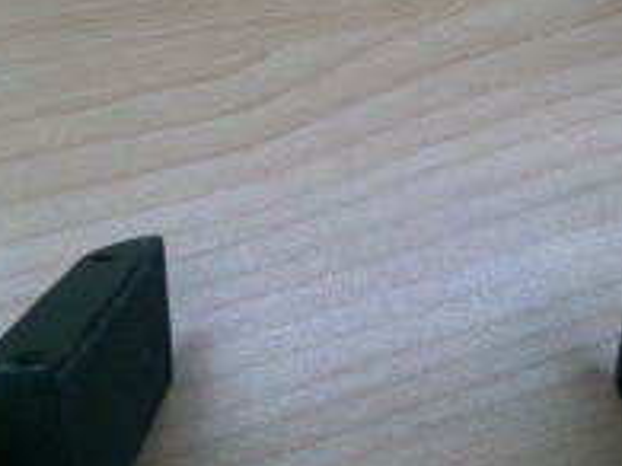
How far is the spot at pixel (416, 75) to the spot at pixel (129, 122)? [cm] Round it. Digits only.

6

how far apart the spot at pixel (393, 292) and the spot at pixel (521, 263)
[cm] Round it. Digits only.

2

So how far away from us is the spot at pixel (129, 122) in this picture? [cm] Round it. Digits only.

13

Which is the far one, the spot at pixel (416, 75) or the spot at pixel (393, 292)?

spot at pixel (416, 75)

